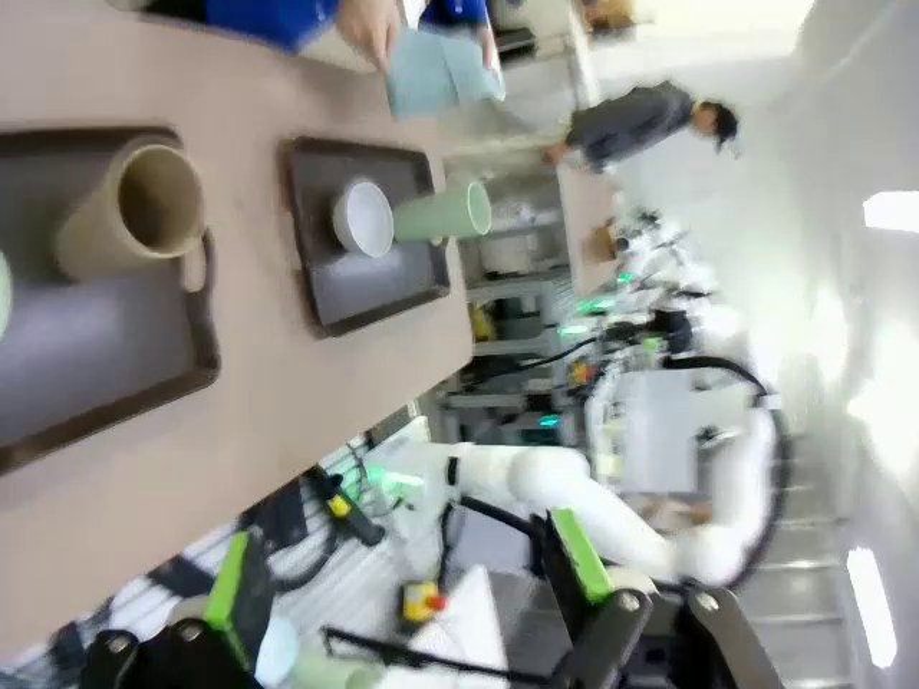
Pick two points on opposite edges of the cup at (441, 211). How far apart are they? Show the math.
True size ≈ 7.1 cm
Edge pixels: (440, 193), (444, 236)
Apparent size = sqrt((444 - 440)^2 + (236 - 193)^2) = 43 px
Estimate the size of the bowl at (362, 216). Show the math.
True size ≈ 11.2 cm
Edge pixels: (363, 178), (363, 253)
Apparent size = 253 - 178 = 75 px
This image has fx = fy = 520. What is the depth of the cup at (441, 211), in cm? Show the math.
Distance from the camera = focal length * true size / apparent size = 520 * 7.1 / 43 = 85.9 cm
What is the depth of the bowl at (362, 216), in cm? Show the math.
Distance from the camera = focal length * true size / apparent size = 520 * 11.2 / 75 = 77.7 cm
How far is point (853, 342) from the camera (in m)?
2.816
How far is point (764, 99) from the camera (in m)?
3.431
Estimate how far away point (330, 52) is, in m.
1.887
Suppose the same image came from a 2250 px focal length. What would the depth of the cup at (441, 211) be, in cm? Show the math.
Distance from the camera = focal length * true size / apparent size = 2250 * 7.1 / 43 = 371.5 cm
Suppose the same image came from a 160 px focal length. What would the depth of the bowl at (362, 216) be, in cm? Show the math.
Distance from the camera = focal length * true size / apparent size = 160 * 11.2 / 75 = 23.9 cm
